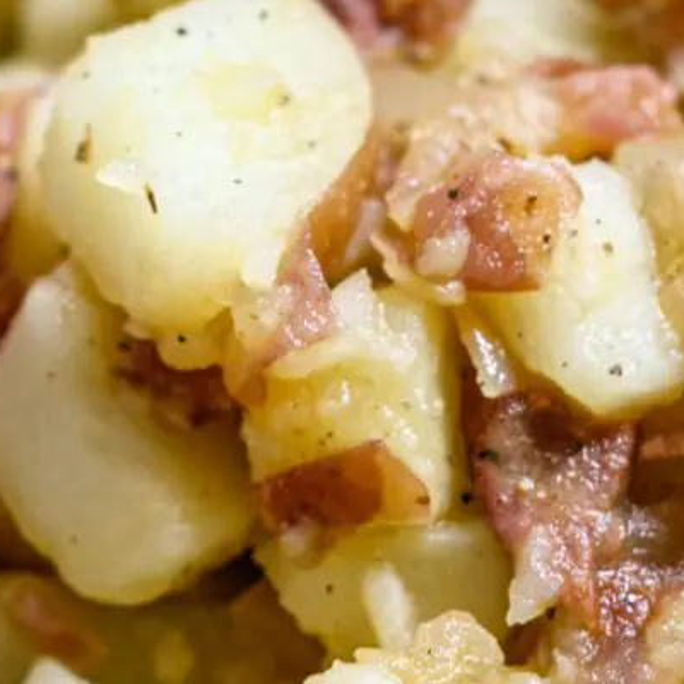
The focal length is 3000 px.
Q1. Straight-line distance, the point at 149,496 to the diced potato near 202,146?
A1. 0.032 m

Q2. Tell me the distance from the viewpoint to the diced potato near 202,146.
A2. 0.274 m

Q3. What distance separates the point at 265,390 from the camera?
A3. 0.270 m

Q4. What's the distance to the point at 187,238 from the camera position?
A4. 0.267 m

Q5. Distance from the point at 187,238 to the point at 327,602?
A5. 0.035 m

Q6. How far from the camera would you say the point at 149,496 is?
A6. 0.274 m

